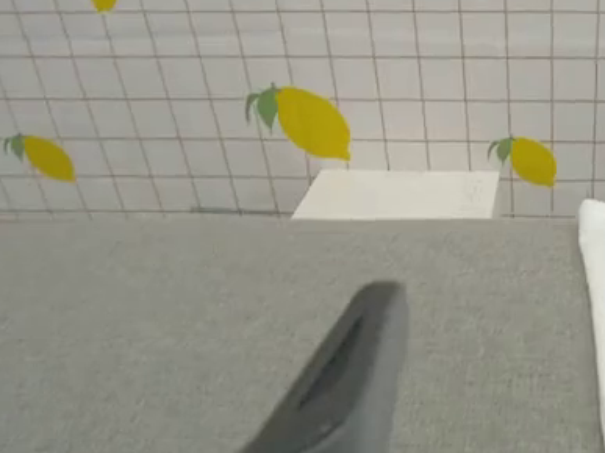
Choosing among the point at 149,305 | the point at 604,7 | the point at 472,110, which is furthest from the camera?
the point at 472,110

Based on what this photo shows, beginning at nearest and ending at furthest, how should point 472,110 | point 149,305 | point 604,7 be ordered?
point 149,305 < point 604,7 < point 472,110

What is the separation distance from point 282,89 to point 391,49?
14.2cm

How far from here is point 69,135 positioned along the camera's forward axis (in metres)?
1.057

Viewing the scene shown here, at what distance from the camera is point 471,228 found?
391 millimetres

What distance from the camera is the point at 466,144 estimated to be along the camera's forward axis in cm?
90.3

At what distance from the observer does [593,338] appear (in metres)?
0.293

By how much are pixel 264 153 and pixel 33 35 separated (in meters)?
0.284

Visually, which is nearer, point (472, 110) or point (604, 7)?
point (604, 7)

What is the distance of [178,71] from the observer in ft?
3.159

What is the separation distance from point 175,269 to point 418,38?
1.755ft

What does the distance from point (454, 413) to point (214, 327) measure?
12.2cm

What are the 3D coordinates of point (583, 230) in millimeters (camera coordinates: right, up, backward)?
(140, -1, -370)

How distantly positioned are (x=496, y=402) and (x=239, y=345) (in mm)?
114

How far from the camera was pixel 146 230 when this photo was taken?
1.497 feet

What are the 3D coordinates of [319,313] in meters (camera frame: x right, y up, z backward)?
(0.008, -0.038, -0.349)

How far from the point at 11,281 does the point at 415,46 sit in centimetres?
55.4

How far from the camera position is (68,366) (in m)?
0.350

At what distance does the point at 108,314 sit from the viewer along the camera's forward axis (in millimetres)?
381

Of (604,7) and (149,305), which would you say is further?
(604,7)

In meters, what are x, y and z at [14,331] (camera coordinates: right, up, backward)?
(-0.123, -0.047, -0.383)

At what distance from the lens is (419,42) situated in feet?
2.810
